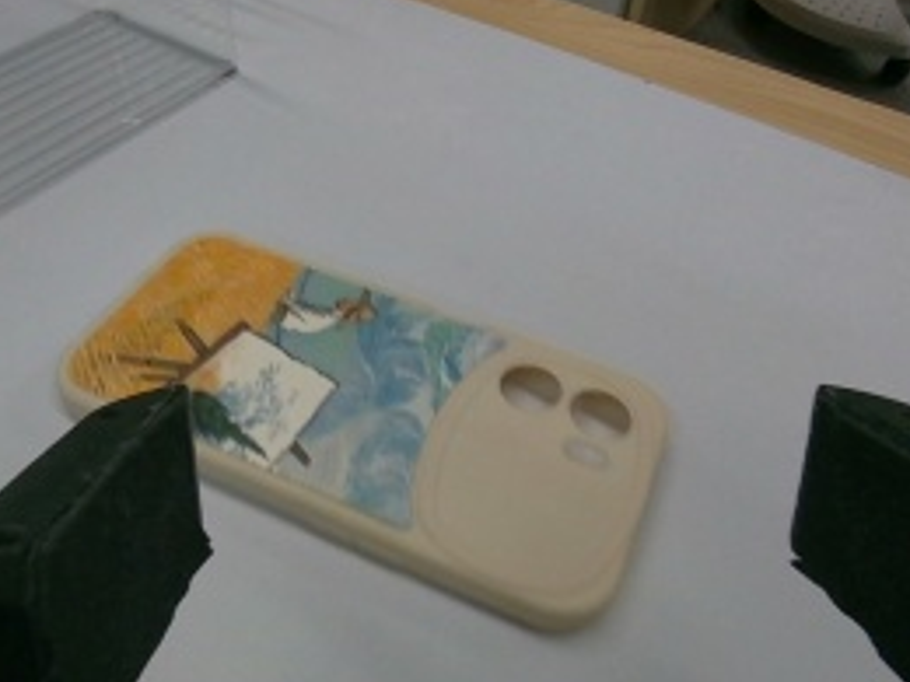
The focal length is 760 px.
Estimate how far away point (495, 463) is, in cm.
20.6
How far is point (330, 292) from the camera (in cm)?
24.2
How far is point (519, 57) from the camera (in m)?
0.361
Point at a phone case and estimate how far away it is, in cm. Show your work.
Position in the image: (442, 438)
Endpoints: (119, 304), (634, 524)
Apparent size = √((634 − 119)² + (524 − 304)²) = 560 px
Real size ≈ 16.4 cm
Depth = focal length × real size ÷ apparent size = 760 × 16.4 ÷ 560 = 22.3 cm
